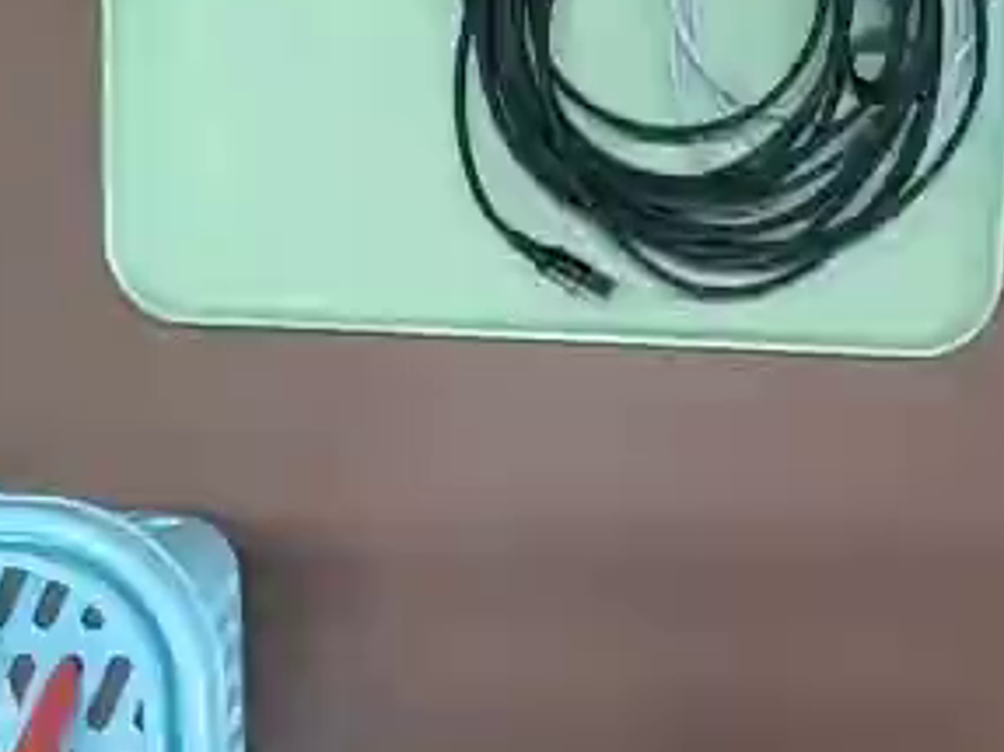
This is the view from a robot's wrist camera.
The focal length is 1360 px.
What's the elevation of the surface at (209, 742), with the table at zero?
17 centimetres
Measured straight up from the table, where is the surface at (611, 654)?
0 centimetres
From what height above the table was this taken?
59 centimetres
